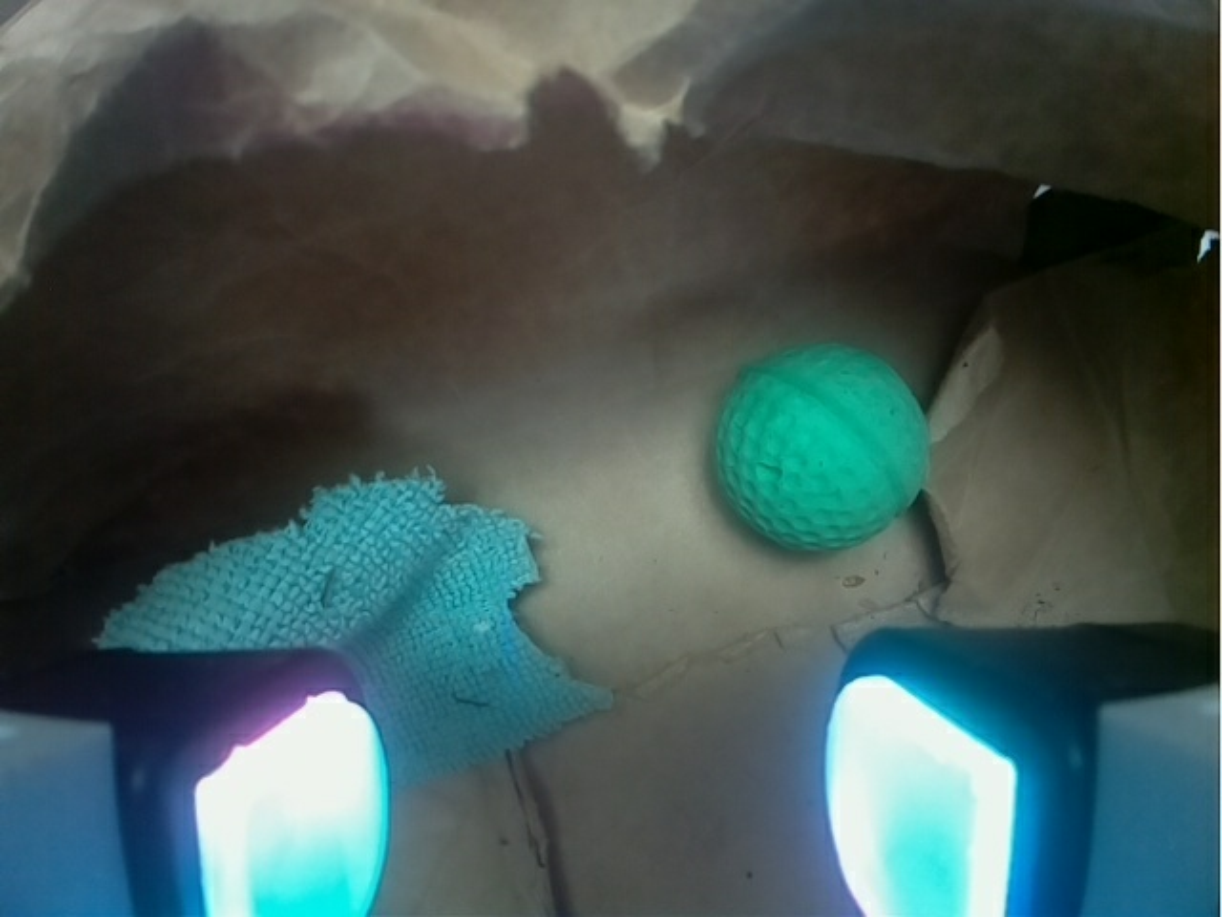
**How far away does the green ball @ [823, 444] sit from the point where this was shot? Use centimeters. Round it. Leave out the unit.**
11

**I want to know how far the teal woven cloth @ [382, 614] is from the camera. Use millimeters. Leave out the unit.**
118

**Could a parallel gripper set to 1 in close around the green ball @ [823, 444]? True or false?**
False.

